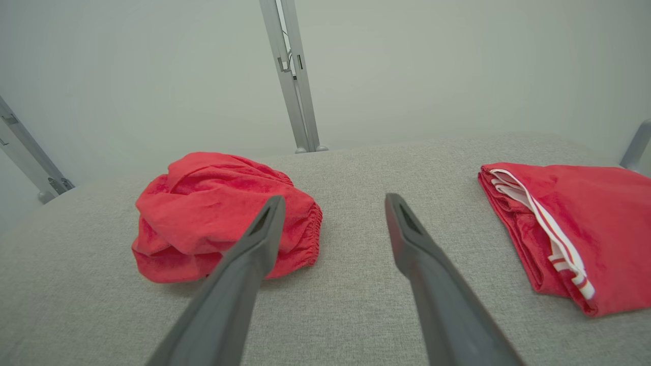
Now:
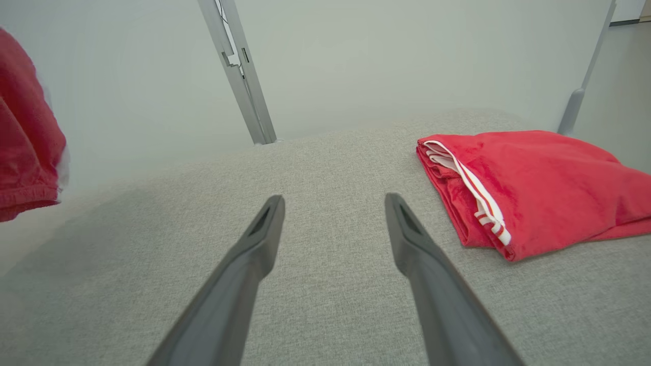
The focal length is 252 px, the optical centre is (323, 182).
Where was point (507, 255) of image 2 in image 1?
[587, 309]
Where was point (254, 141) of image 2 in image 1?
[298, 147]
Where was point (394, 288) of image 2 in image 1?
hidden
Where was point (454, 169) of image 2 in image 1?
[525, 203]
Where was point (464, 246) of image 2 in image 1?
[535, 291]
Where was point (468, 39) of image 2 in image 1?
[533, 58]
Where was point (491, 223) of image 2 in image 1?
[569, 271]
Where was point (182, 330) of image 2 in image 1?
on the gripper
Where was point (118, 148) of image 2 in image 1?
[171, 141]
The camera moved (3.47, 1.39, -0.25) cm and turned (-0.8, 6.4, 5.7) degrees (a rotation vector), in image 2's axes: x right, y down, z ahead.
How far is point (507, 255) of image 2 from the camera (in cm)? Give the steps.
Match in image 1: (587, 309)
Lens distortion: too large to triangulate
Estimated depth ≈ 20.2 cm
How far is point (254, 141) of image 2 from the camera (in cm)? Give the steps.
Match in image 1: (298, 147)
Lens distortion: small
Corrected for the turn = (298, 147) rotated by (0.8, -6.4, -5.7) degrees = (265, 147)
Disparity in x = 265 - 254 = 11 px
Pixels from centre = 265 - 323 = -58 px
Depth = (focal length * move right - pixels from centre * move ahead) / disparity = (252 * 3.47 - (-58) * (-0.25)) / 11 = (874.44 - 14.5) / 11 = 859.94 / 11 = 78.2 cm
